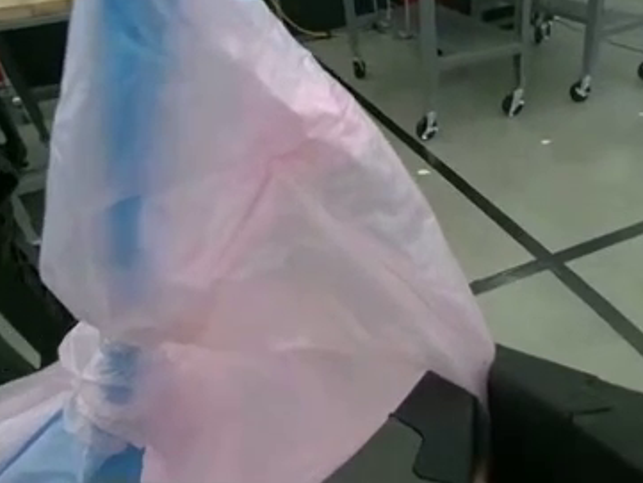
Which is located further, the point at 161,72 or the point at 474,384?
the point at 161,72

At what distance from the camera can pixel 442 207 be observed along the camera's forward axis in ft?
8.426

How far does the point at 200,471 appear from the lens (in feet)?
0.384

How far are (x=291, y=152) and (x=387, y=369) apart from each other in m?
0.043

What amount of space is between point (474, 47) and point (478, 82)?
1.905 ft

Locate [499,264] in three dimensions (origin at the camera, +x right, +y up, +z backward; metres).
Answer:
(0.694, -0.089, -2.161)

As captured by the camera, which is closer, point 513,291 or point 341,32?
point 513,291

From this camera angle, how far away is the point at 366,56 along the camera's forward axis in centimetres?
438.1

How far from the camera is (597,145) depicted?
2.812m

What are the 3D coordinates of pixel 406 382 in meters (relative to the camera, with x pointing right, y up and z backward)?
(0.015, -0.025, -0.099)

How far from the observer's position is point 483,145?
117.97 inches

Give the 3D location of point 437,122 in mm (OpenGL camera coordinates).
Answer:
(655, 669, -3193)

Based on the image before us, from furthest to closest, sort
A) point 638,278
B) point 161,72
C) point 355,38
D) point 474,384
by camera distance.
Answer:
1. point 355,38
2. point 638,278
3. point 161,72
4. point 474,384

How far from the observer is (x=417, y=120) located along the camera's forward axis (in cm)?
333.1

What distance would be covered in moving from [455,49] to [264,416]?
10.979 ft

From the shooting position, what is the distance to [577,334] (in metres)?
1.788

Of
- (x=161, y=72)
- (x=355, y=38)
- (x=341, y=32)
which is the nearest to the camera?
(x=161, y=72)

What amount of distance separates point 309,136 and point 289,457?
0.060 metres

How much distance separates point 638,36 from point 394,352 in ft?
15.167

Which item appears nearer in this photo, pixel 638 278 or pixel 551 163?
pixel 638 278

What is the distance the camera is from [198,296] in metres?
0.114

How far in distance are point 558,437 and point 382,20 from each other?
15.921 ft

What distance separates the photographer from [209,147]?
4.40 inches
